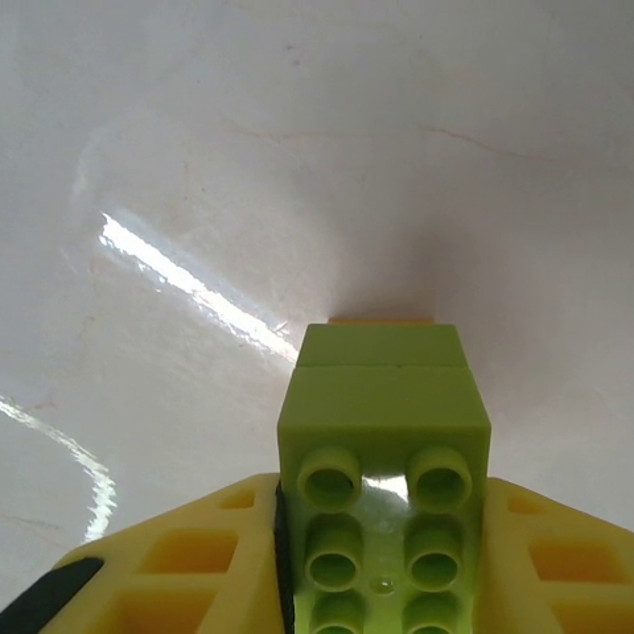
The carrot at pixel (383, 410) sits 0.9 inches from the gripper's fingertips.
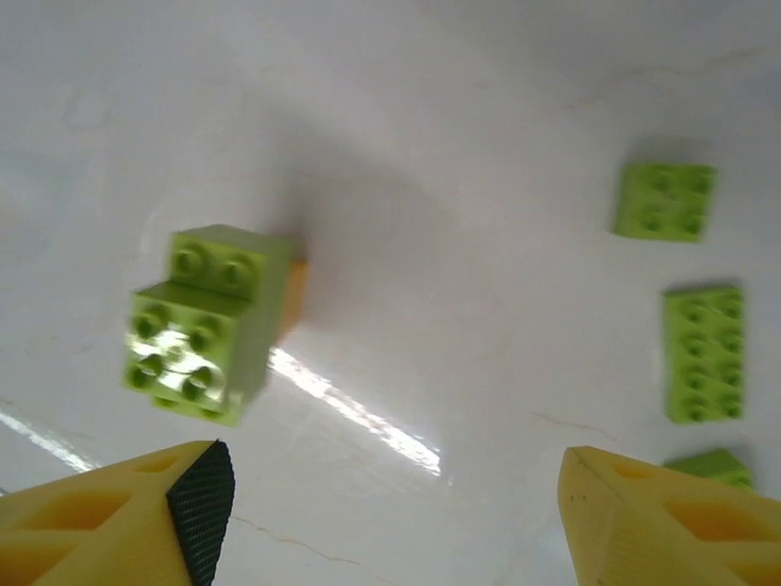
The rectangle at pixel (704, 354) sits 7.3 inches from the gripper's fingertips.
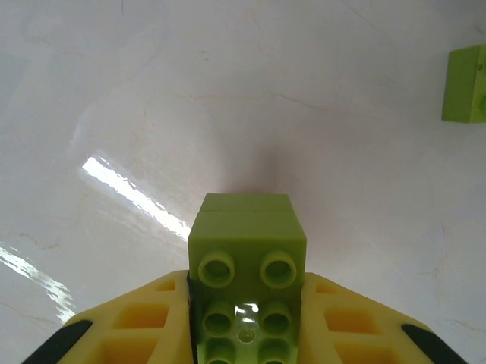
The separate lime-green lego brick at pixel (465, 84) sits 5.0 inches from the gripper's fingertips.
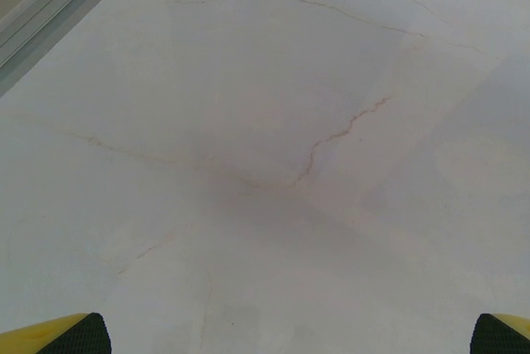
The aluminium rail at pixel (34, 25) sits 11.1 inches from the gripper's fingertips.
